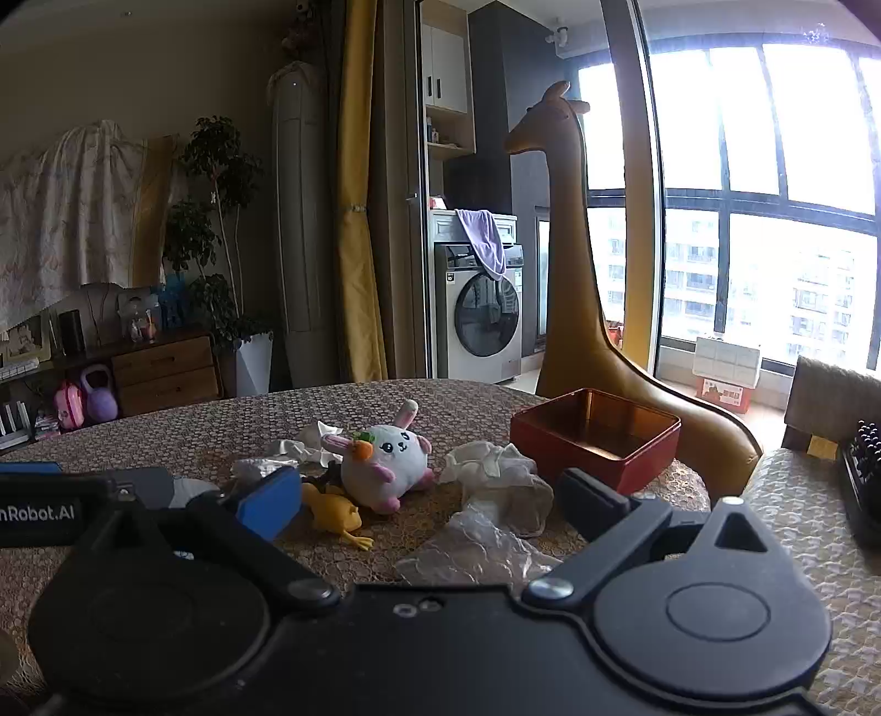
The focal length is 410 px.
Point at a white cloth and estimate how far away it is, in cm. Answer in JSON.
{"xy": [500, 483], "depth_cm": 42.1}
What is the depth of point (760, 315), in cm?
177.8
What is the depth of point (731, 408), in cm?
177.8
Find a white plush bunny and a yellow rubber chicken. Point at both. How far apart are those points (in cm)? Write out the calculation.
White plush bunny: pixel (386, 458), depth ≈ 42.0 cm
Yellow rubber chicken: pixel (335, 513), depth ≈ 38.8 cm
Gap in the image plane ≈ 7.2 cm
Depth gap = 42.0 - 38.8 = 3.2 cm
Straight-line distance = √(gap in the image plane² + depth gap²) = √(7.2² + 3.2²) = 7.9 cm
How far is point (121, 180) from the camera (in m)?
1.375
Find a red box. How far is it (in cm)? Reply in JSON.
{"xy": [619, 441], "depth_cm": 55.7}
